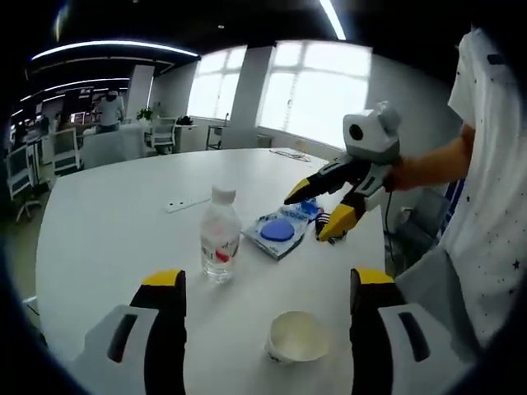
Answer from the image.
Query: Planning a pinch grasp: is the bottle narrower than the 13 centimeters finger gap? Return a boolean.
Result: True
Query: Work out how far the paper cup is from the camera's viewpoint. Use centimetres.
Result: Roughly 15.5 centimeters.
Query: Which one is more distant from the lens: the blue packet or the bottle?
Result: The blue packet.
